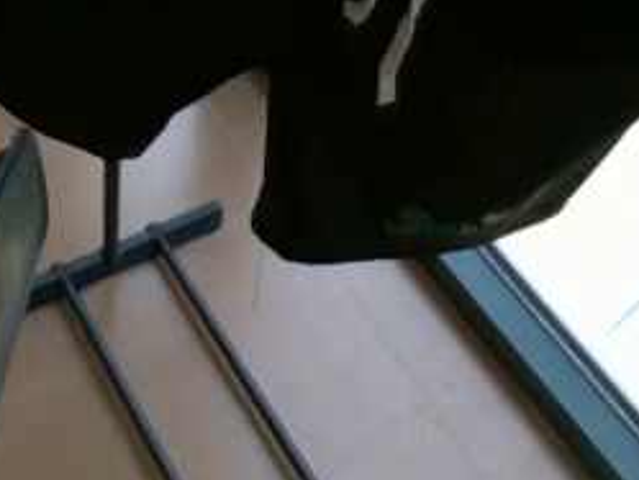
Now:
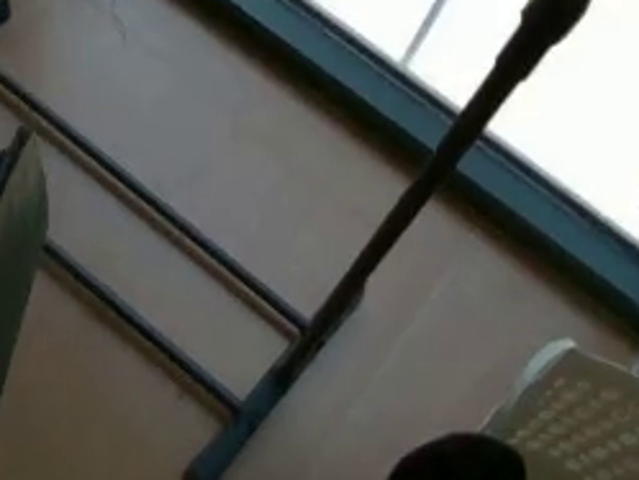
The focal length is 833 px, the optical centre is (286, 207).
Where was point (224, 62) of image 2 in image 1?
[420, 331]
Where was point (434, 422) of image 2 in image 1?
out of view
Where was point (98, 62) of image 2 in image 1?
[290, 299]
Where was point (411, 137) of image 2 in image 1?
[611, 478]
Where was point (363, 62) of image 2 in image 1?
[574, 371]
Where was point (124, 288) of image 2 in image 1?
out of view
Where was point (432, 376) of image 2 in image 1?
out of view
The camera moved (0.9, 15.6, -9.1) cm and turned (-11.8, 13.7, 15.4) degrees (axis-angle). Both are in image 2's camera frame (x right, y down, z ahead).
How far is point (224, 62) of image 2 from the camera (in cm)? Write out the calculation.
Match in image 1: (420, 331)
Lens distortion: small
With the camera's turn undone = (420, 331) rotated by (11.8, -13.7, -15.4) degrees = (226, 147)
Shift in y = 147 - 62 = 85 px
Pixels from centre = 147 - 207 = -60 px
Depth = (focal length × move down - pixels from centre × move ahead) / shift = (833 × 15.6 - (-60) × (-9.1)) / 85 = (12994.8 - 546) / 85 = 12448.8 / 85 = 146.5 cm
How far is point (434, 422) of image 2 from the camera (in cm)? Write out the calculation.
Match in image 1: out of view, so can't triangulate
Depth ≈ 123.9 cm
